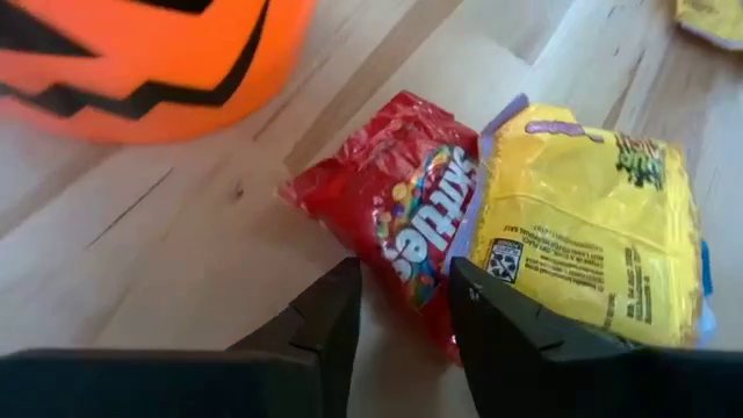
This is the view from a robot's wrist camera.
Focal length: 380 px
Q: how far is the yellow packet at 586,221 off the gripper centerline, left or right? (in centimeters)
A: right by 5.5 cm
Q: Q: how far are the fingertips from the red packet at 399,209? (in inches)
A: 0.8 in
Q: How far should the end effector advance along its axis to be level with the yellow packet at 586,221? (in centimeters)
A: 1.0 cm
